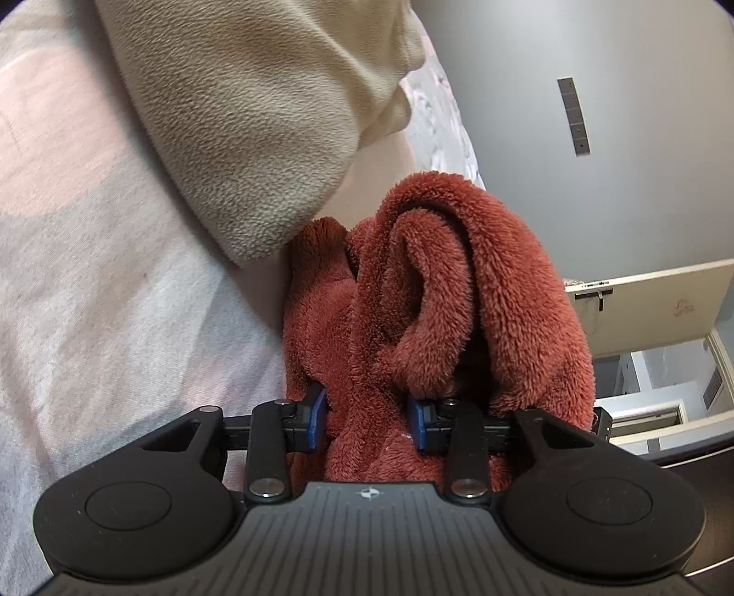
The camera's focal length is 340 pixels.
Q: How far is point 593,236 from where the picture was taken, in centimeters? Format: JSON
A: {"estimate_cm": 168}
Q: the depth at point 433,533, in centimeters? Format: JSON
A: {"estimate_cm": 5}
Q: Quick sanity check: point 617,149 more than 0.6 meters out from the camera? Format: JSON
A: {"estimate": true}
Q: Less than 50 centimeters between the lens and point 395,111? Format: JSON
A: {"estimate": true}
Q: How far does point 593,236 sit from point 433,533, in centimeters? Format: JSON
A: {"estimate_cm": 215}
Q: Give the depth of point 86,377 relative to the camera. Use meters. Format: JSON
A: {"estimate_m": 0.07}
